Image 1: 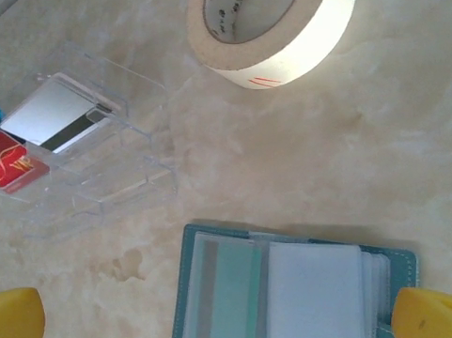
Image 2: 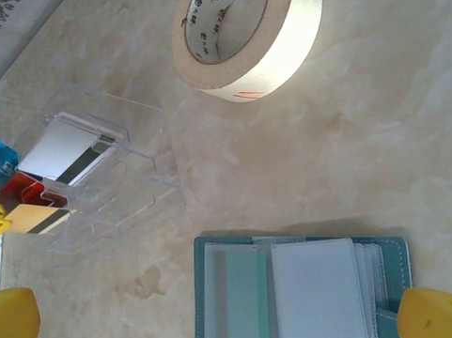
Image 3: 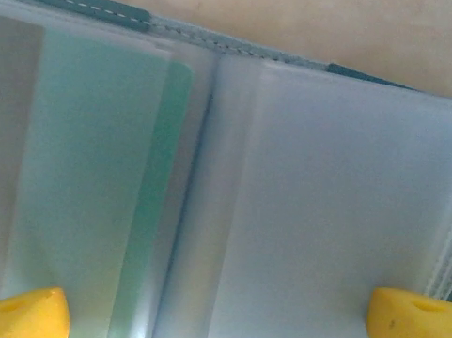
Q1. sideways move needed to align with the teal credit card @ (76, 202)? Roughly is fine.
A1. My estimate is 34 millimetres to the left.

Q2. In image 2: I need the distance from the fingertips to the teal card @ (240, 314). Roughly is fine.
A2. 172 millimetres from the fingertips.

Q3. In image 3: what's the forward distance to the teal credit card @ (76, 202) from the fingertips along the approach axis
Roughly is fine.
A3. Approx. 8 millimetres.

